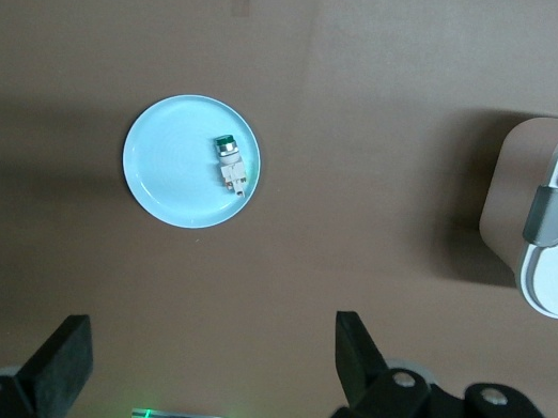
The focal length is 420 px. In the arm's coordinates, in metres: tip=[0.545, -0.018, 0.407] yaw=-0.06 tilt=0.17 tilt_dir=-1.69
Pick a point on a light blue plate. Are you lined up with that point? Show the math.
Light blue plate: at (170, 161)
Going straight down, the gripper lands at: (237, 136)
Gap right in the picture ≈ -0.092 m
Gap up in the picture ≈ -0.035 m
Picture right, in the arm's axes = (cos(yaw), sin(yaw)) = (cos(-0.06), sin(-0.06)) = (0.998, -0.060)
Picture up, in the arm's axes = (-sin(yaw), cos(yaw)) = (0.060, 0.998)
Move = gap right * picture right + gap up * picture up = -0.092 * (0.998, -0.060) + (-0.035) * (0.060, 0.998) = (-0.094, -0.029) m
Target = tip + move = (0.545, -0.018) + (-0.094, -0.029) = (0.451, -0.047) m
Length of the move = sqrt((-0.094)^2 + (-0.029)^2) = 0.098 m
Lined up (within 0.02 m)? 0.098 >= 0.02, so no
